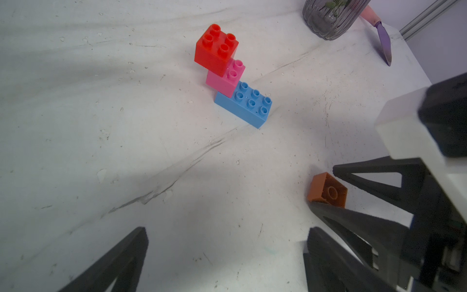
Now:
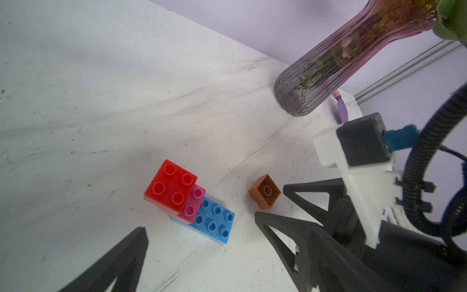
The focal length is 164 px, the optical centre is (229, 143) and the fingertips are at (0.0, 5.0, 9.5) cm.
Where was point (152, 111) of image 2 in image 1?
[188, 22]
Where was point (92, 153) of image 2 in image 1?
[144, 46]
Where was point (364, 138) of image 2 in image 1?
out of view
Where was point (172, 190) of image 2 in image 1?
[219, 42]
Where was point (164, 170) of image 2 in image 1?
[212, 28]
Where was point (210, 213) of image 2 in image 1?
[249, 95]
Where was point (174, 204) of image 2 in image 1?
[221, 50]
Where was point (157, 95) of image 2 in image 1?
[191, 10]
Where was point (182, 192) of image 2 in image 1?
[227, 45]
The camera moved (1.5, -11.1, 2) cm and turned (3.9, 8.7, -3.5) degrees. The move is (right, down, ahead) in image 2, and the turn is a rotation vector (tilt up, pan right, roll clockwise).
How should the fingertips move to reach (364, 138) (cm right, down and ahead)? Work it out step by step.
In image 1: out of view, so can't triangulate
Depth by eye ≈ 11.9 cm
Right of the camera = (x - centre x) * depth / focal length = (364 - 229) * 11.9 / 164 = 9.8 cm
Down from the camera = (y - centre y) * depth / focal length = (138 - 143) * 11.9 / 164 = -0.4 cm
Offset = (right, down, depth) - fingertips = (9.8, -0.4, 11.9) - (0.0, 5.0, 9.5) = (9.8, -5.4, 2.4) cm
Would the fingertips close on that exact spot? no
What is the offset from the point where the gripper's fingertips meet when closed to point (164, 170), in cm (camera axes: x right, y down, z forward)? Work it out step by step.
In image 1: (212, 28)
Lens distortion: small
Without the rotation = (212, 28) rotated by (-3.9, -8.7, 3.5) degrees = (194, 40)
Disparity in y = 40 - 170 = -130 px
Pixels from centre = 40 - 143 = -103 px
Depth = (focal length * move down - pixels from centre * move ahead) / disparity = (164 * (-11.1) - (-103) * 2) / (-130) = (-1820.4 - (-206)) / (-130) = -1614.4 / (-130) = 12.4 cm
Right of the camera = (x - centre x) * depth / focal length = (164 - 229) * 12.4 / 164 = -4.9 cm
Down from the camera = (y - centre y) * depth / focal length = (170 - 143) * 12.4 / 164 = 2.0 cm
Offset = (right, down, depth) - fingertips = (-4.9, 2.0, 12.4) - (0.0, 5.0, 9.5) = (-4.9, -3.0, 2.9) cm
Would the fingertips close on that exact spot? no
